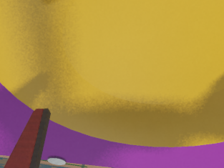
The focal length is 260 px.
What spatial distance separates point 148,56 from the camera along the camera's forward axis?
13.7 centimetres

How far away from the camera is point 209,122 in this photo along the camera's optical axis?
170 millimetres

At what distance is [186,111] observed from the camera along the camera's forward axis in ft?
0.560

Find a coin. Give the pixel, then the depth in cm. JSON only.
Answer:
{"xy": [56, 160], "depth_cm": 28.4}

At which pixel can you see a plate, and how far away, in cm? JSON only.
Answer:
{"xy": [168, 5], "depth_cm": 10.9}

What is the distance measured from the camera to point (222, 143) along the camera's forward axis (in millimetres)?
217

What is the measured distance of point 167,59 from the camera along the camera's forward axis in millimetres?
136

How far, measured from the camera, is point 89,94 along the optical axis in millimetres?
167

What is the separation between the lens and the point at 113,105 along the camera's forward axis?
175 mm

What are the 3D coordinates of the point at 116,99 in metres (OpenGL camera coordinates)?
(0.003, -0.010, -0.172)

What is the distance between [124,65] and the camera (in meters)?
0.144
